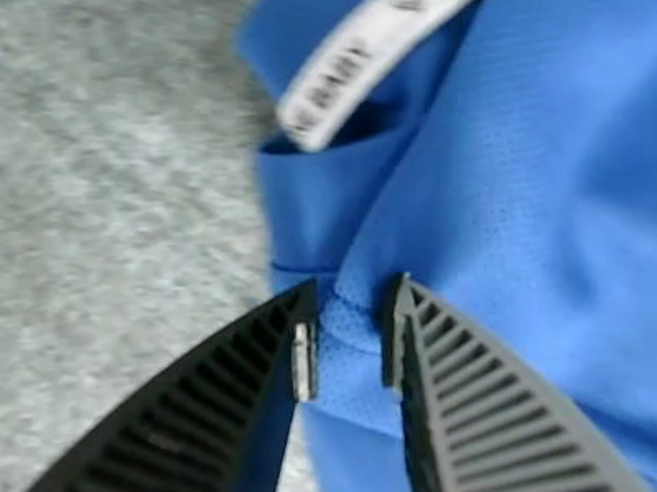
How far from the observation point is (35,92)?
0.15 meters

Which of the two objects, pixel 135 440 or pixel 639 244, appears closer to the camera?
pixel 135 440

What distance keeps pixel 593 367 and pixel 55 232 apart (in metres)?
0.11

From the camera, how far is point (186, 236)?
0.15m

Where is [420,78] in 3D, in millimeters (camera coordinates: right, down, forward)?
(17, -31, 136)

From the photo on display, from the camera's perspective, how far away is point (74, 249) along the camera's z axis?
0.506ft

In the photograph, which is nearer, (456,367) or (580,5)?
(456,367)

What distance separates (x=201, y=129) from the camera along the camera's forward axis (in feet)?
0.49

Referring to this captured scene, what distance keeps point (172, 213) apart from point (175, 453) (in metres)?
0.07

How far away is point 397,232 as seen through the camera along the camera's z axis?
0.14 m

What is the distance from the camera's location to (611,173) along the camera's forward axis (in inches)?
5.43

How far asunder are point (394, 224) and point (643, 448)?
68mm

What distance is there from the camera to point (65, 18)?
14.4 centimetres

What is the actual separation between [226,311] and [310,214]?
3.0cm

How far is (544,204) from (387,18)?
0.145 ft

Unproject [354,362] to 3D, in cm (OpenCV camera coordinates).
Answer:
(0.5, 2.2, 14.4)

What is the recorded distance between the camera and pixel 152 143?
0.15m

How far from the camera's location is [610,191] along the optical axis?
0.14 metres

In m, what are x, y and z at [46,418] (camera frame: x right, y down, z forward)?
(-0.059, 0.036, 0.163)

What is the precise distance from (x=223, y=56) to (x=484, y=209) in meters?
0.06

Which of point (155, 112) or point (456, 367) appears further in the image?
point (155, 112)
